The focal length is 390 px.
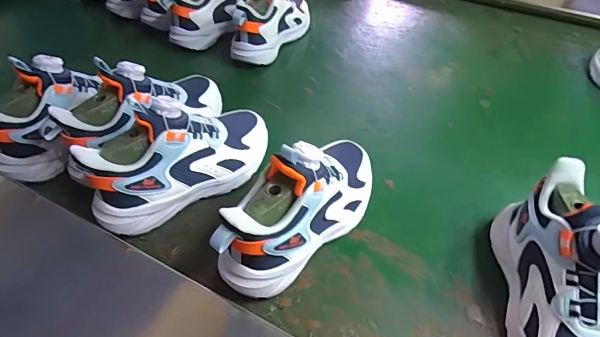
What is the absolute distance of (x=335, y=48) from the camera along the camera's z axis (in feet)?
2.346

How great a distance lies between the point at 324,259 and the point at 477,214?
185 millimetres

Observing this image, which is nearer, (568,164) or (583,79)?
(568,164)

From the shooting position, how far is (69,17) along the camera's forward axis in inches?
42.99

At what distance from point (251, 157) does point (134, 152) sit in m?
0.131

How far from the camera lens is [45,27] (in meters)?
1.055

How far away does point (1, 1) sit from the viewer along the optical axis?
0.926 m

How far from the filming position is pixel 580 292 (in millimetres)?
309

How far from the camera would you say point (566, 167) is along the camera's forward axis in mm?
360

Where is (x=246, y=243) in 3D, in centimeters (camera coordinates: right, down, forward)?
(-4.4, 6.1, 32.0)

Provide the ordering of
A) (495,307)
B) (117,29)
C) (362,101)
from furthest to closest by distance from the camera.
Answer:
1. (117,29)
2. (362,101)
3. (495,307)

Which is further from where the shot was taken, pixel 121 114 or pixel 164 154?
pixel 121 114

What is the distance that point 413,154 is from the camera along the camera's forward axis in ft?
1.718

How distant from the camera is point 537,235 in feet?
1.142

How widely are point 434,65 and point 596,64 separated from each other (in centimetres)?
26.2

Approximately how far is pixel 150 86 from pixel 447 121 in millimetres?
404

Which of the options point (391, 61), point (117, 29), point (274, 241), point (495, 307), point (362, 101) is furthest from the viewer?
point (117, 29)

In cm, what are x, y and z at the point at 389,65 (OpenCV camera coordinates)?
(15.1, -17.6, 66.9)

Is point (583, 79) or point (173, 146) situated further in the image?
point (583, 79)

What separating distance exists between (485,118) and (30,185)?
0.598 m

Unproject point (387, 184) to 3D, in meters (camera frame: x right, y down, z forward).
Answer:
(0.105, 0.019, 0.477)

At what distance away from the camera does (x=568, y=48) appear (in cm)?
72.0

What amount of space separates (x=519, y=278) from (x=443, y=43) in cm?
48.5
